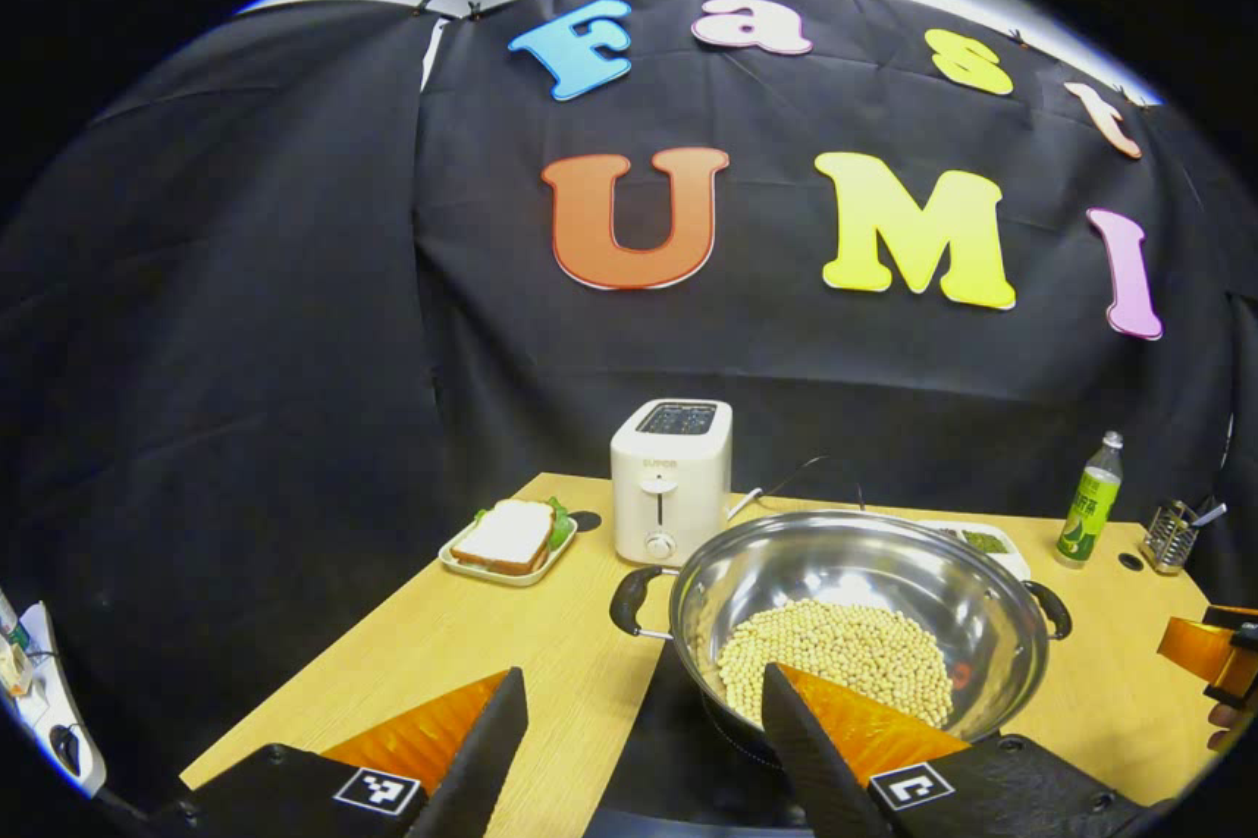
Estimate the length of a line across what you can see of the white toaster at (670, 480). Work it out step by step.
Physical size ~ 12.4 cm
Endpoints: (613, 480), (730, 482)
Apparent size = sqrt((730 - 613)**2 + (482 - 480)**2) = 117 px
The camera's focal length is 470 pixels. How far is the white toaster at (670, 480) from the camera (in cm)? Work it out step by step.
Depth = focal length * physical size / apparent size = 470 * 12.4 / 117 = 49.8 cm
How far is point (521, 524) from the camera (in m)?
0.540
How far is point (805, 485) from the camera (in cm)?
78.1
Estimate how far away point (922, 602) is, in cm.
33.6
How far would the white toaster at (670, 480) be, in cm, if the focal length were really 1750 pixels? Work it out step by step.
Depth = focal length * physical size / apparent size = 1750 * 12.4 / 117 = 185.5 cm
